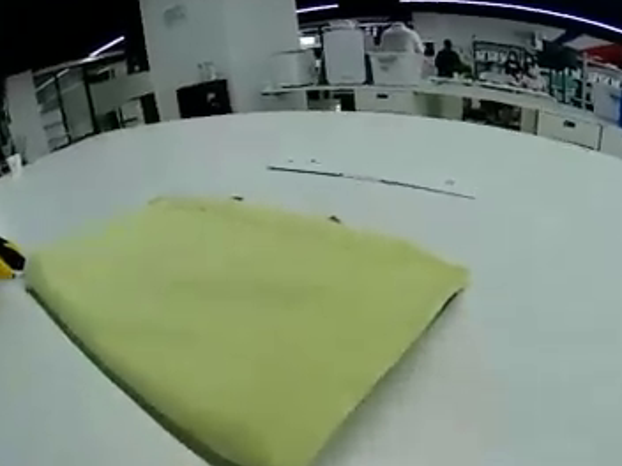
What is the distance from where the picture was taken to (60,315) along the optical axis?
0.759 ft

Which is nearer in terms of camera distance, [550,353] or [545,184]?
[550,353]

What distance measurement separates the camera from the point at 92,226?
1.325 feet

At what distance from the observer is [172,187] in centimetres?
50.8

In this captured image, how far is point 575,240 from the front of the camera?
303 millimetres

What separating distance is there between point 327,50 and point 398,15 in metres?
4.144

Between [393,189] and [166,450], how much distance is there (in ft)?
1.187

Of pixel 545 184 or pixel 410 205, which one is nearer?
pixel 410 205

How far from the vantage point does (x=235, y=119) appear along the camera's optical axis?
45.33 inches

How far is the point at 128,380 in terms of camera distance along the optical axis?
172 mm

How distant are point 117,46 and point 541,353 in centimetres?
695.6

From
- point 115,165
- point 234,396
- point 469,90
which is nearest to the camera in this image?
point 234,396

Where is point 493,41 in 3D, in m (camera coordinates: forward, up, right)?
(5.074, 3.291, 3.025)

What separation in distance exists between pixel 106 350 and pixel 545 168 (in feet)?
2.132

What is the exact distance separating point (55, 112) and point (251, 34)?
429.3cm

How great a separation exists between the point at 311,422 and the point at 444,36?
671.5 centimetres

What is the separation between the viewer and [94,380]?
176 millimetres

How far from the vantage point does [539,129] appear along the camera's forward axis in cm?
182.5

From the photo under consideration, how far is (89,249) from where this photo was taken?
0.330m

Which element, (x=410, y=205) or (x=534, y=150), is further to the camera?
(x=534, y=150)

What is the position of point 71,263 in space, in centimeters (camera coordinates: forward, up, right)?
(30.6, -2.1, -22.9)

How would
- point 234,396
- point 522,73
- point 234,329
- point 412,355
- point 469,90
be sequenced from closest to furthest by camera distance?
point 234,396
point 412,355
point 234,329
point 469,90
point 522,73

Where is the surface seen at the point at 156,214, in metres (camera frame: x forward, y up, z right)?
(0.396, 0.025, -0.172)
